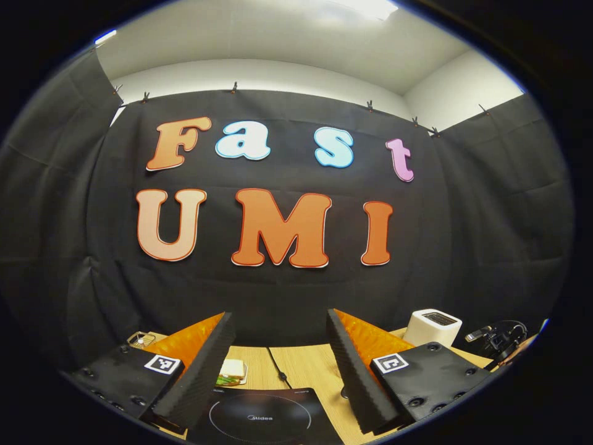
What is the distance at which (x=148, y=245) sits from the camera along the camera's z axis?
1.842 feet

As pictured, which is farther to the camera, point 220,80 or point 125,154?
point 220,80

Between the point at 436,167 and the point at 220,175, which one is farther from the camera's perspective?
the point at 436,167

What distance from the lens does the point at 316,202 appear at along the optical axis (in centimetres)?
69.4

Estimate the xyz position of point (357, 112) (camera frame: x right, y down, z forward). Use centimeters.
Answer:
(36.9, -70.5, 90.8)

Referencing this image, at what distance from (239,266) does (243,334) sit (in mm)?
303

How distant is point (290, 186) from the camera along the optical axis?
0.697 metres

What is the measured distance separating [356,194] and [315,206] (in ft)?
0.617

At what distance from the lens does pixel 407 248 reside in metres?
0.753

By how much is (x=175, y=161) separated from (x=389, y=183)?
3.017ft

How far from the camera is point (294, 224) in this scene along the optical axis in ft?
2.186

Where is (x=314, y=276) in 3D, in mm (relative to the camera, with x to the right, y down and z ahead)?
(65, 216, 667)

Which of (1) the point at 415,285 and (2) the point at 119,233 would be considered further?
(1) the point at 415,285

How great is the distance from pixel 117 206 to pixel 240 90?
36.50 inches

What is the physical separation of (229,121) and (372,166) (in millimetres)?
686

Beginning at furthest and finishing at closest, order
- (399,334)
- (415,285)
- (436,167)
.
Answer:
1. (436,167)
2. (415,285)
3. (399,334)

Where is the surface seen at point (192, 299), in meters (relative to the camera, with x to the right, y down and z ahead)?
(-0.366, 0.317, 0.579)

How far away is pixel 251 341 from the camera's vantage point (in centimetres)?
58.8

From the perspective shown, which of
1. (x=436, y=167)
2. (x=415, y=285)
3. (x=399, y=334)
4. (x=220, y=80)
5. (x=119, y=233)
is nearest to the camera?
(x=119, y=233)

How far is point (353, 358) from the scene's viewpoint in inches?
2.85

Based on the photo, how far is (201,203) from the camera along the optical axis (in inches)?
24.50

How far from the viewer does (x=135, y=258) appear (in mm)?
547

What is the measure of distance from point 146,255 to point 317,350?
757mm
